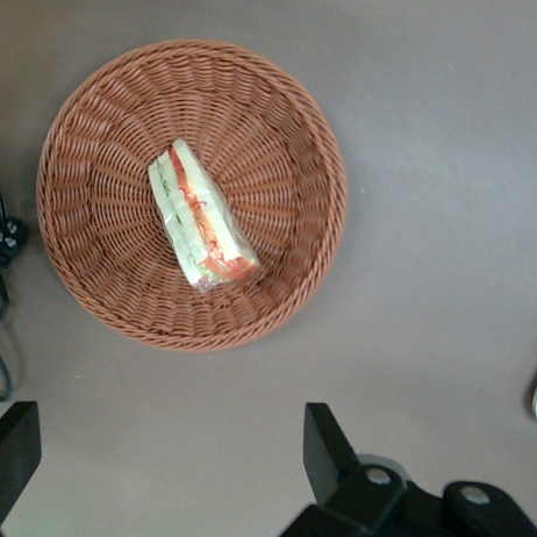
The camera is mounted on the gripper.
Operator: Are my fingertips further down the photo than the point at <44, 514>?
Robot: No.
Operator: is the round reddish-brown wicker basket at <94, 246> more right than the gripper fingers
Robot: no
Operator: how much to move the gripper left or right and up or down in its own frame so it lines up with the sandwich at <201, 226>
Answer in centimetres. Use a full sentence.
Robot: It's 0.7 cm to the right and 4.7 cm up in the gripper's frame.
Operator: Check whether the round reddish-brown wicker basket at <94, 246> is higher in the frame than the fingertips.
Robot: Yes.
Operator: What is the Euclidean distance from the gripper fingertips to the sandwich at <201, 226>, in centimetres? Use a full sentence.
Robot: Measured from the fingertips, the sandwich at <201, 226> is 23.2 cm away.
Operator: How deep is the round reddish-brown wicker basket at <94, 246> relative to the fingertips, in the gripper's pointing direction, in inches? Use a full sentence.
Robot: The forward offset of the round reddish-brown wicker basket at <94, 246> from the gripper's fingertips along the gripper's axis is 12.7 in.
